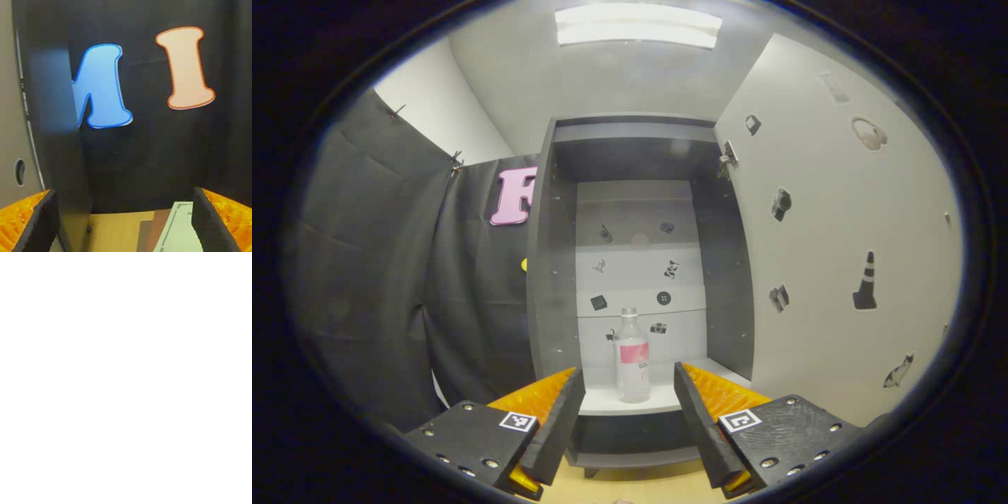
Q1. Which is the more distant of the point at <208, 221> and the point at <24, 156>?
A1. point at <24, 156>

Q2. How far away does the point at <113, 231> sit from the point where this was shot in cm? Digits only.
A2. 77.5

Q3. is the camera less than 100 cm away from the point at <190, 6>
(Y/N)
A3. Y.

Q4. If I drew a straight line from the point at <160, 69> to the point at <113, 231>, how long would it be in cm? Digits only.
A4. 59.6

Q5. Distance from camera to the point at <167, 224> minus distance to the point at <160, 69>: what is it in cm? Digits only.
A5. -23.3

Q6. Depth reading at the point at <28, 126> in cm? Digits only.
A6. 40.9

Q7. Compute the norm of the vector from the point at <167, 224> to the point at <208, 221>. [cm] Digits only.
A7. 55.6

